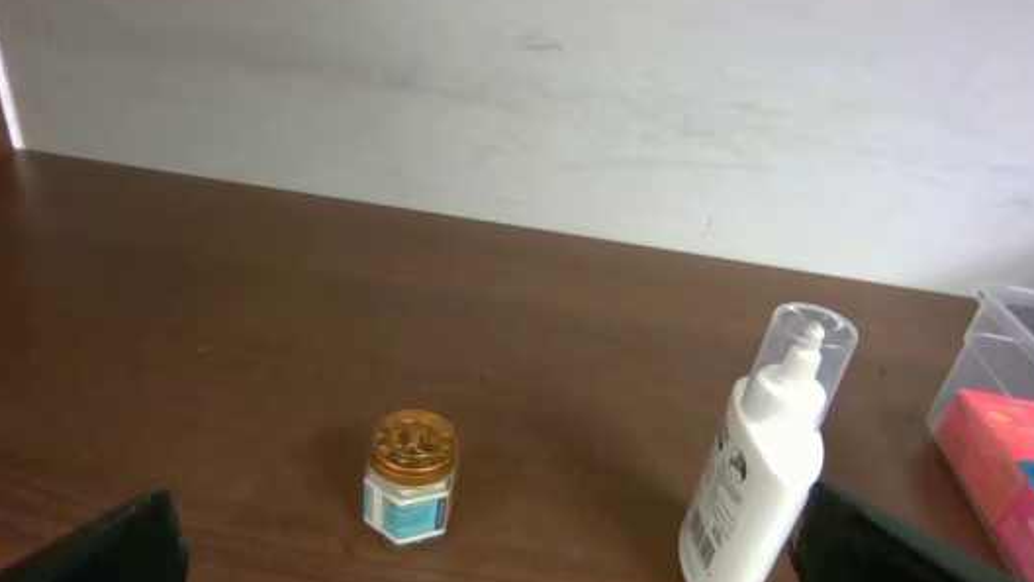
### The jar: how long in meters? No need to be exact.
0.06 m

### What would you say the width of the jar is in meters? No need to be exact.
0.04 m

